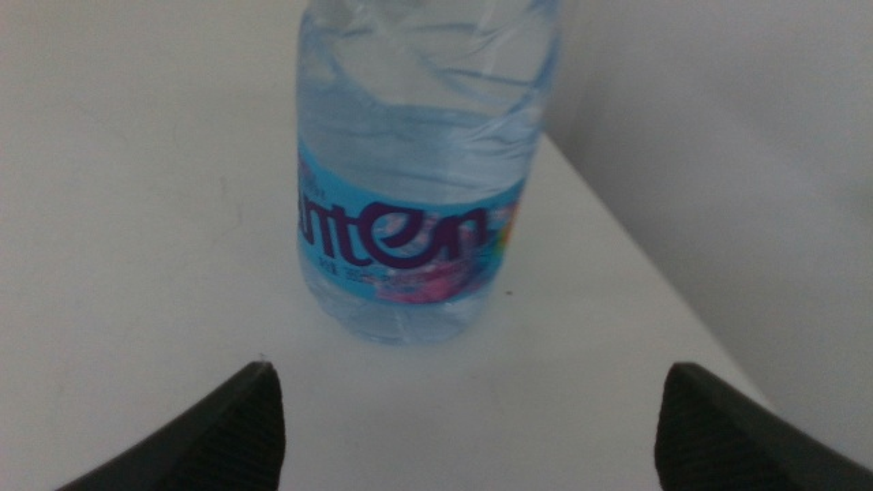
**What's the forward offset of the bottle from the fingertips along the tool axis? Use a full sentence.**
Looking down the gripper's axis, the fingertips are behind the bottle by 3.5 cm.

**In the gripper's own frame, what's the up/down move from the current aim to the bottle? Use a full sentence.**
Aligning the fingers with the bottle, as seen in the wrist camera, takes a vertical move of 3.4 cm up.

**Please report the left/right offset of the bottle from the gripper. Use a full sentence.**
For the fingers to line up with the bottle, the hand should shift 1.7 cm to the left.

